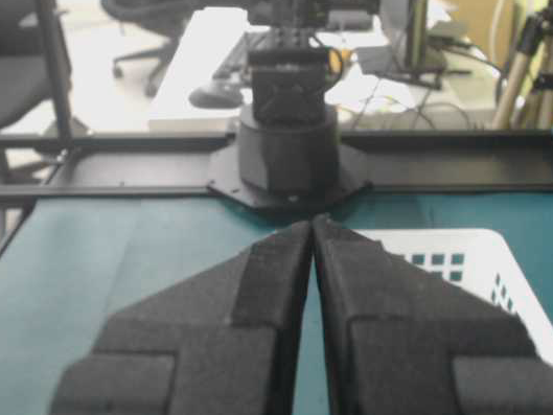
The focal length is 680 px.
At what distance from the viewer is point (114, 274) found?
660 millimetres

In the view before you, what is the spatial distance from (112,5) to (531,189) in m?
2.797

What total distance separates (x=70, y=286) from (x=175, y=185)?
0.747 feet

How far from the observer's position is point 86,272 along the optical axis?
0.664 m

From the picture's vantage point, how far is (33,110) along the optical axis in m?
2.036

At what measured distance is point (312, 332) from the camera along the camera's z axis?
0.573m

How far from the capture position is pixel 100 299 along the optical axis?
62.5cm

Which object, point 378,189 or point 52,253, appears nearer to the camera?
point 52,253

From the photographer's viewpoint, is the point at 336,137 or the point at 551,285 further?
the point at 336,137

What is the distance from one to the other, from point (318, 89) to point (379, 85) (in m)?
0.582

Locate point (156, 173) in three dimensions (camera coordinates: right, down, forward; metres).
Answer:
(-0.153, -0.044, 0.868)

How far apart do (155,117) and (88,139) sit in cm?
23.7

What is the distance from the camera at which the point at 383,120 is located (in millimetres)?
1177

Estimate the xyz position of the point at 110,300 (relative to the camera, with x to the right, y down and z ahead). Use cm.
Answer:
(-15.3, 8.5, 62.5)

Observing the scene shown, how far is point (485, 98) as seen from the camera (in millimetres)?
1281

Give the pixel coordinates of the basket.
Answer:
[468,266]

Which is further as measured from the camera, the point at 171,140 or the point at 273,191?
the point at 171,140

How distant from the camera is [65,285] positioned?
0.645 m
